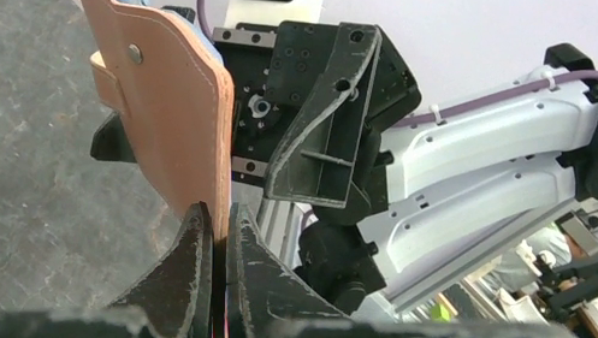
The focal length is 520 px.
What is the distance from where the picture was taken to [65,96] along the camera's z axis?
55.3 cm

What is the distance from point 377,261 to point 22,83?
403 mm

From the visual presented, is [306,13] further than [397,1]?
No

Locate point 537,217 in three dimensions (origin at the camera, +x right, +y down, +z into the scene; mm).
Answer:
(342, 69, 809)

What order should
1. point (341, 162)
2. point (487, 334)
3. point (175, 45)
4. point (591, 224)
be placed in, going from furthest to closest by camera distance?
point (591, 224)
point (341, 162)
point (175, 45)
point (487, 334)

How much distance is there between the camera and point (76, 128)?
1.744 feet

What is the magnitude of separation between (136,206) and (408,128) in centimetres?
28.2

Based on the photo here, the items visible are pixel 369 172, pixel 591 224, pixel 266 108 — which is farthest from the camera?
pixel 591 224

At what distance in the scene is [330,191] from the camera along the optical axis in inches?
11.35

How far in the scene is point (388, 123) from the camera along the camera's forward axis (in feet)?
1.34

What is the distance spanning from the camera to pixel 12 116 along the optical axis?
46.3 centimetres

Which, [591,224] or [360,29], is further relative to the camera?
[591,224]

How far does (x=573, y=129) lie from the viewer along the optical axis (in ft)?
1.49

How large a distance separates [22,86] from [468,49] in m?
0.59

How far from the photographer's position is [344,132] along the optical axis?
0.29 m

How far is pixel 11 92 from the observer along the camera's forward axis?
48.5cm

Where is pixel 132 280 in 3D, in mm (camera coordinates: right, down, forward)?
(-149, 101, 454)

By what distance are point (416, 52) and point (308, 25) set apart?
49.1 centimetres

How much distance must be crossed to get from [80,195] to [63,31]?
289 millimetres

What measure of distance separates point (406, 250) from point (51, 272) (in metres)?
0.32

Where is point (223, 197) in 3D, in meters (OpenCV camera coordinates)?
(-0.019, 0.007, 0.130)

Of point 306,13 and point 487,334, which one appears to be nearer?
point 487,334

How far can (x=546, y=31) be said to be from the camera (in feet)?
2.45
